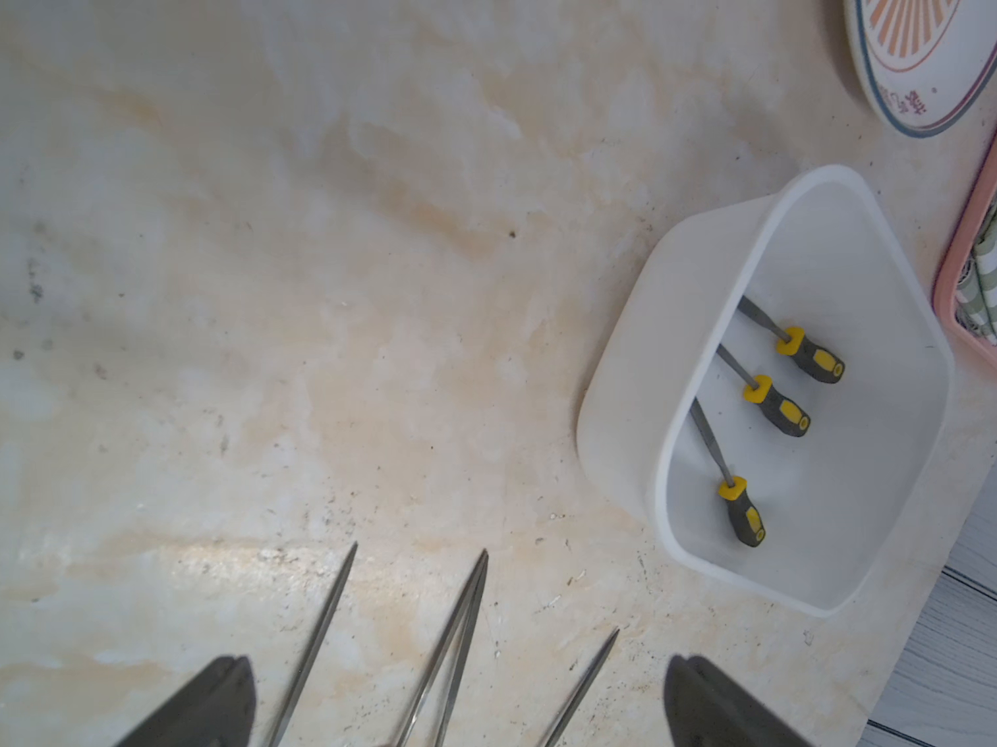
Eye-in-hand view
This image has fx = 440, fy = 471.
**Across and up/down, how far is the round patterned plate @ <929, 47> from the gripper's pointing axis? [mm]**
right: 287 millimeters / up: 150 millimeters

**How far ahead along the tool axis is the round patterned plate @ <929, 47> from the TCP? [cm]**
about 26.0 centimeters

